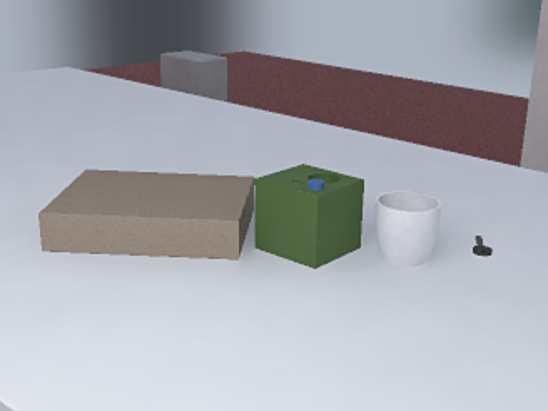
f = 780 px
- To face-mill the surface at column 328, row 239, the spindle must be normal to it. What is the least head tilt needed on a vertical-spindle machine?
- 90 deg.
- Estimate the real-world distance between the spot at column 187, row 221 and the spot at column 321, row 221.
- 117mm.
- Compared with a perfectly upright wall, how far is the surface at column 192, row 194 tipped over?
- 90 deg.
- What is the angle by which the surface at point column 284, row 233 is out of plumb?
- 0 deg.
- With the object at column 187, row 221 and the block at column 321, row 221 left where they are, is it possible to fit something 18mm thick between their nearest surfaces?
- No.
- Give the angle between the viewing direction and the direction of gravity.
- 71 deg.
